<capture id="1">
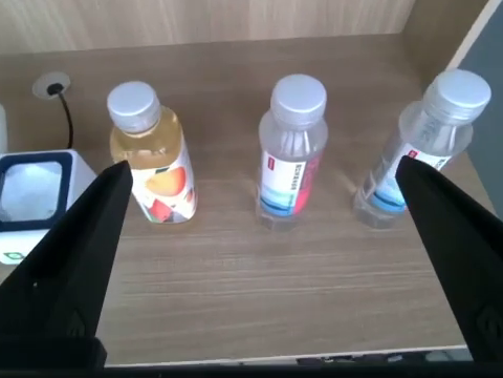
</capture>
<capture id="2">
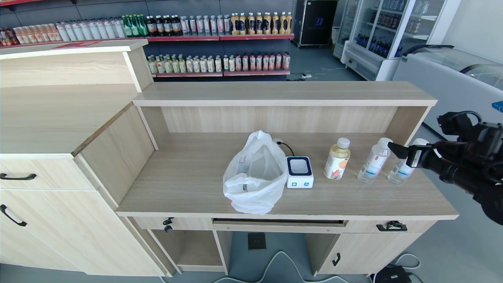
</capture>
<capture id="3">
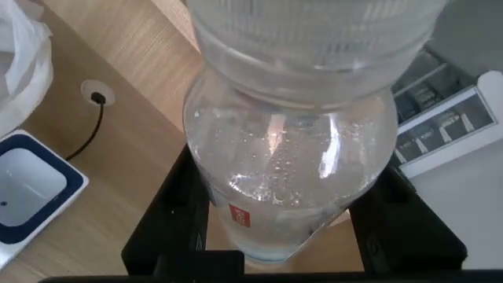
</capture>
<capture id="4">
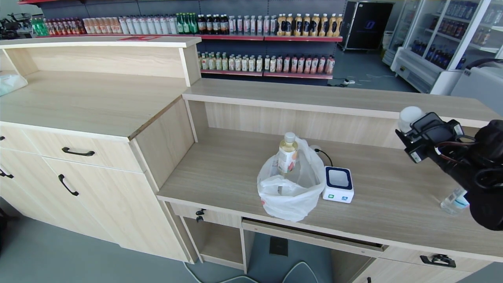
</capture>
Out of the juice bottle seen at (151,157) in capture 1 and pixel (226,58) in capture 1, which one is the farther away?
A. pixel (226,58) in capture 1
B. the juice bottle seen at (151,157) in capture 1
A.
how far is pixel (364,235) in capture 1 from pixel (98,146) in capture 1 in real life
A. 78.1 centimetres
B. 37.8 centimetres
B.
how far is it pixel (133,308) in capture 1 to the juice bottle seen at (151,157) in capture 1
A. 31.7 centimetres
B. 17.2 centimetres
B.
